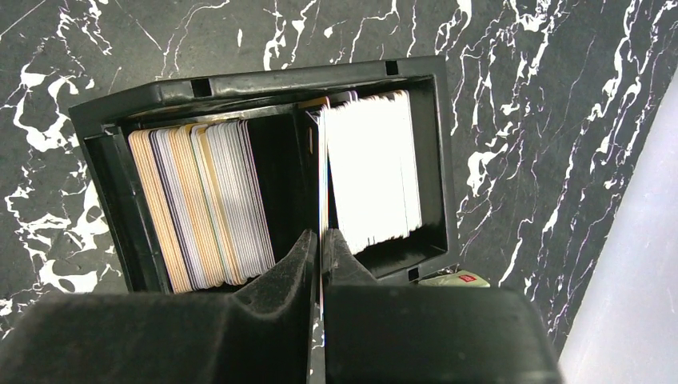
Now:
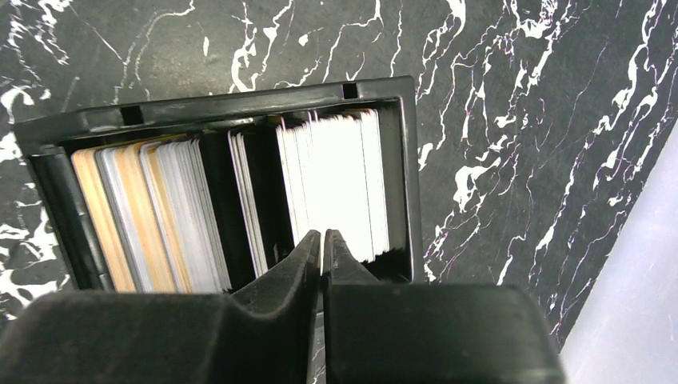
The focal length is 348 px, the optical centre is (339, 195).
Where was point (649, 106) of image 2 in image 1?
[634, 95]
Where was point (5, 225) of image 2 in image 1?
[48, 214]
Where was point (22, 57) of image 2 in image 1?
[69, 47]
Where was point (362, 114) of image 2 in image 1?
[395, 95]
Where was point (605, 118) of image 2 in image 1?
[597, 105]
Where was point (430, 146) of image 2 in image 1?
hidden
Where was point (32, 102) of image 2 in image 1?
[77, 91]
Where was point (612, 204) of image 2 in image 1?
[607, 187]
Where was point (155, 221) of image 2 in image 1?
[206, 199]
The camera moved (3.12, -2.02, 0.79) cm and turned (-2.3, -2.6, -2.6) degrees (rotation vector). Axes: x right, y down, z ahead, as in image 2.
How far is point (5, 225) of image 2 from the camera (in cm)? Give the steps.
Match in image 1: (48, 214)
Lens distortion: small
Without the rotation = (48, 214) rotated by (2.3, 2.6, 2.6) degrees = (74, 187)
Parallax in x = 74 - 5 = 69 px
Pixels from centre = 74 - 339 = -265 px
Depth = (focal length * move right - pixels from centre * move ahead) / parallax = (348 * 3.12 - (-265) * 0.79) / 69 = (1085.76 - (-209.35)) / 69 = 1295.11 / 69 = 18.8 cm
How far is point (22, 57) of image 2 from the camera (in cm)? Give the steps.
Match in image 1: (69, 47)
Lens distortion: small
Without the rotation = (69, 47) rotated by (2.3, 2.6, 2.6) degrees = (96, 24)
Parallax in x = 96 - 22 = 74 px
Pixels from centre = 96 - 339 = -243 px
Depth = (focal length * move right - pixels from centre * move ahead) / parallax = (348 * 3.12 - (-243) * 0.79) / 74 = (1085.76 - (-191.97)) / 74 = 1277.73 / 74 = 17.3 cm
